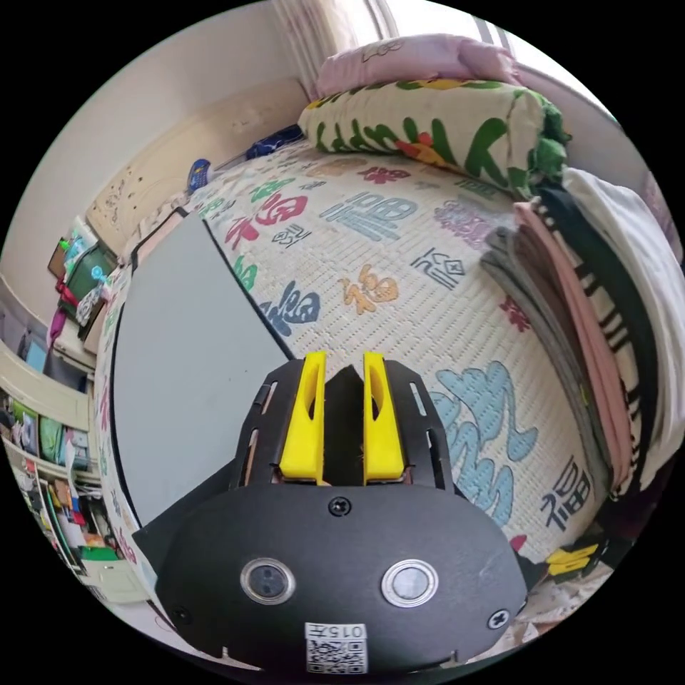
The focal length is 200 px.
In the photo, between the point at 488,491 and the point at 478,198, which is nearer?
the point at 488,491

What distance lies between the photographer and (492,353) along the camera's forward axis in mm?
310

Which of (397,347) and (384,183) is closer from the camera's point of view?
(397,347)

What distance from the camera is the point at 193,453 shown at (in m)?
0.306

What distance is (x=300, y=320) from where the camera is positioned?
0.390 m

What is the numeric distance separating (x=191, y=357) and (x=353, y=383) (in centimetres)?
39.9

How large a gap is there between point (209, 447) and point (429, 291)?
0.532 m

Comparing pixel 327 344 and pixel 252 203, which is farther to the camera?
pixel 252 203

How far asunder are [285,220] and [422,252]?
468mm

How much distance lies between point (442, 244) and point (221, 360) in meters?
0.577

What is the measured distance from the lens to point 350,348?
351 millimetres

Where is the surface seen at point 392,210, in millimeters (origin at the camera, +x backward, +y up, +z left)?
(-516, 424, -138)

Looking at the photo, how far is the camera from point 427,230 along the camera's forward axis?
45.4 centimetres

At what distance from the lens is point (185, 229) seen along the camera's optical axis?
0.901 metres

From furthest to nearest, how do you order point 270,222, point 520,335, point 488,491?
point 270,222
point 520,335
point 488,491

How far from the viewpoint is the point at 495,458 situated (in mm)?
247

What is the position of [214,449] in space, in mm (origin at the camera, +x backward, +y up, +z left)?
(-304, -186, 250)

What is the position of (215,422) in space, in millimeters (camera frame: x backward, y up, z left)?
(-325, -138, 254)

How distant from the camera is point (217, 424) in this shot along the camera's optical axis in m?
0.322

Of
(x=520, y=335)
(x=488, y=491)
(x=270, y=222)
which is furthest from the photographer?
(x=270, y=222)

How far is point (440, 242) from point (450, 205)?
0.229 metres

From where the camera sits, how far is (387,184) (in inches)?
23.81

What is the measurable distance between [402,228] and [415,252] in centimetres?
10.6
